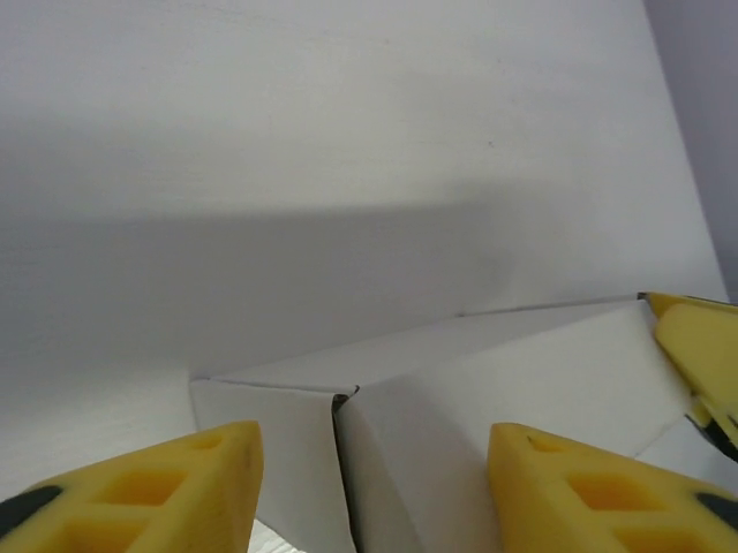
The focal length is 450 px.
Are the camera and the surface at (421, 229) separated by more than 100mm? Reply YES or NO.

YES.

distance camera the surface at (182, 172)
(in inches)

7.1in.

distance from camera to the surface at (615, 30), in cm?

46.6cm.

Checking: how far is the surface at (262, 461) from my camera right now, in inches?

3.8in.

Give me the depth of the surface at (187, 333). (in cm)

17.0cm.

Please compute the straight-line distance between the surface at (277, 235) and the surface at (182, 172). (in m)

0.046m.

